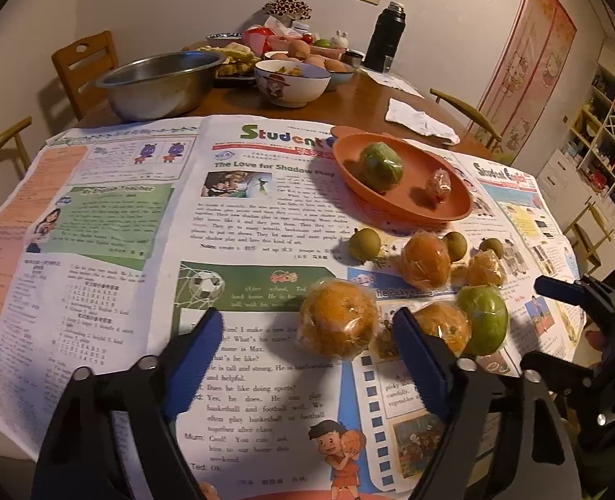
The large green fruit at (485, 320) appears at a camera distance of 13.1 cm.
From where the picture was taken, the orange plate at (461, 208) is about 22.8 cm away.
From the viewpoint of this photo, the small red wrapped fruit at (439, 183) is 22.7 cm away.
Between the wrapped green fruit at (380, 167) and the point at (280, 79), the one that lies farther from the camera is the point at (280, 79).
